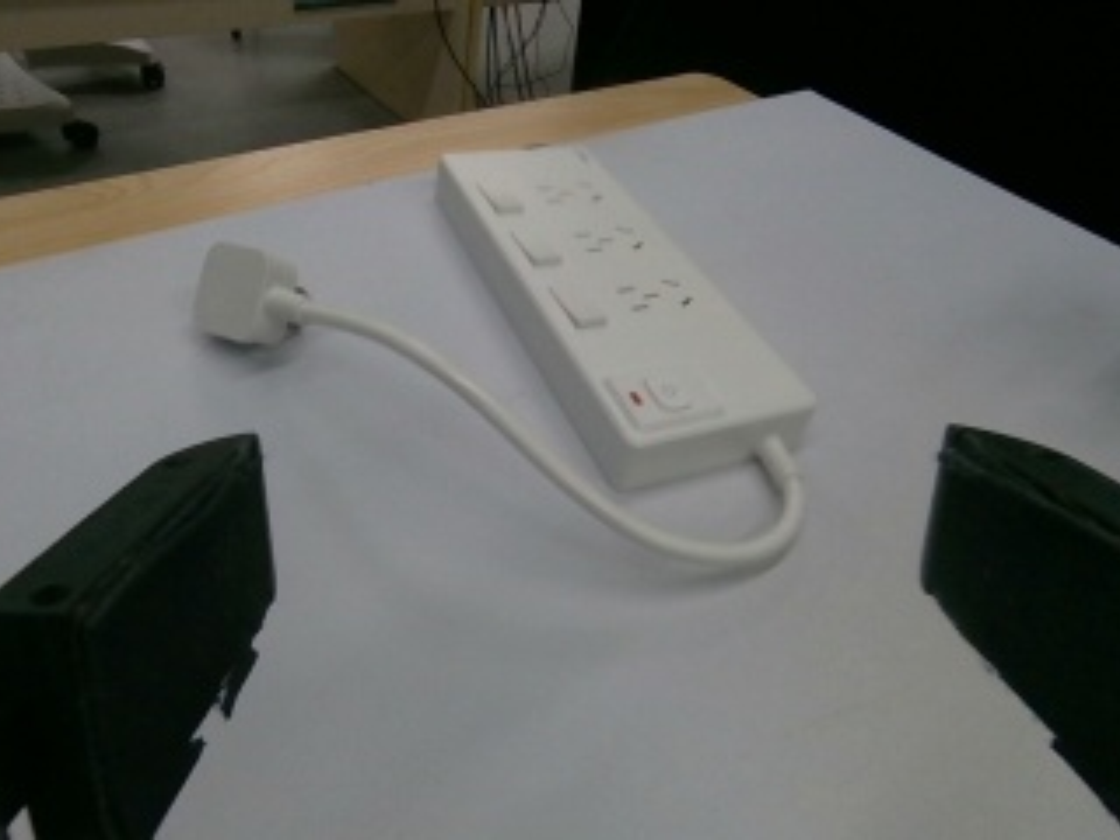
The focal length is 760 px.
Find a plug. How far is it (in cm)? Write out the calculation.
Pixel: (243, 278)
Opposite edges: (241, 342), (256, 249)
Span in pixels = √((256 − 241)² + (342 − 249)²) = 94 px
True span ≈ 3.6 cm
Depth = focal length × true span ÷ span in pixels = 760 × 3.6 ÷ 94 = 29.1 cm
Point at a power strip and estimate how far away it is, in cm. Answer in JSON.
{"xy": [673, 386], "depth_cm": 28.3}
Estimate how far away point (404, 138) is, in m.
0.502
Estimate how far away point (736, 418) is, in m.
0.278
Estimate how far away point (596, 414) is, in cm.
27.8
